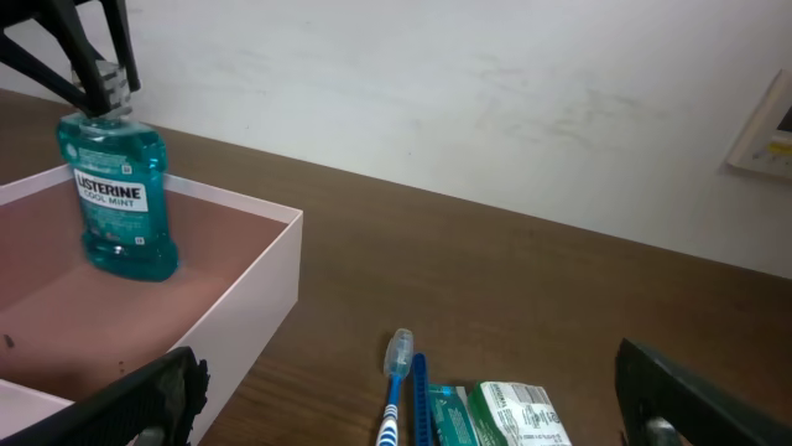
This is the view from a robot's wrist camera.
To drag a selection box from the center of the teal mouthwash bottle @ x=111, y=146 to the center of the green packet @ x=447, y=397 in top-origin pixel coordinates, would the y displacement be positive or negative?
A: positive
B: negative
A
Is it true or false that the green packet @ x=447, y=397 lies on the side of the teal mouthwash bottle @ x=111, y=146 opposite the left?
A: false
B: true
B
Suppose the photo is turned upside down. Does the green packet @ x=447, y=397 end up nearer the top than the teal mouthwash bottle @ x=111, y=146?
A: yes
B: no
A
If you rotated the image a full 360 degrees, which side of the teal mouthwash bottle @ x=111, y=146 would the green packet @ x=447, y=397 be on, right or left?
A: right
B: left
A
